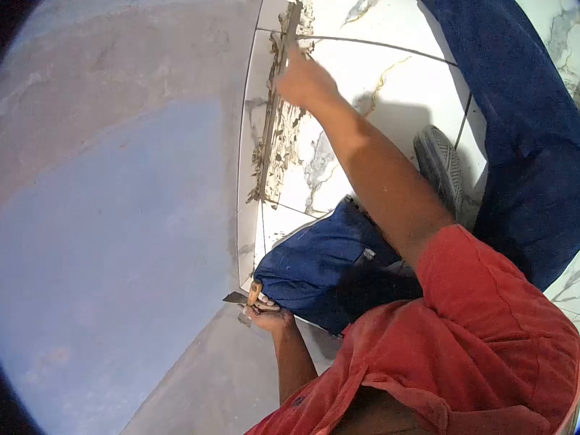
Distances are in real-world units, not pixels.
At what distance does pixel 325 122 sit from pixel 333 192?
0.704ft

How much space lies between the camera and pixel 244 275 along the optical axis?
0.760m

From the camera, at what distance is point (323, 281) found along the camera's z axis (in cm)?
45.8

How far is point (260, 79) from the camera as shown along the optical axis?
0.340 metres

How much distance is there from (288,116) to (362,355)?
430 millimetres

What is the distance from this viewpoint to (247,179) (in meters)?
0.489

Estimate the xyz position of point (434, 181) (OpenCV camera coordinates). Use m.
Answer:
(0.194, -0.049, 0.255)

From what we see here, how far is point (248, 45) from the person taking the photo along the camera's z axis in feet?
0.865

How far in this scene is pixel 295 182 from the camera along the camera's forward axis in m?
0.507

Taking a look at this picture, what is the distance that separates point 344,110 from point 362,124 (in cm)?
3.1

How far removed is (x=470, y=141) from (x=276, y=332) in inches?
21.98

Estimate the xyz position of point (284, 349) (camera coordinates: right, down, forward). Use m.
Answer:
(-0.019, 0.302, 0.451)

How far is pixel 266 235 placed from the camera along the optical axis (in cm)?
67.1

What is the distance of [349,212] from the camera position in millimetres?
441

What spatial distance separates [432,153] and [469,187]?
163mm

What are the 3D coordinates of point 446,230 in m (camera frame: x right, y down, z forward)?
(0.166, 0.014, 0.196)

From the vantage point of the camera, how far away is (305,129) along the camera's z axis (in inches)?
16.56
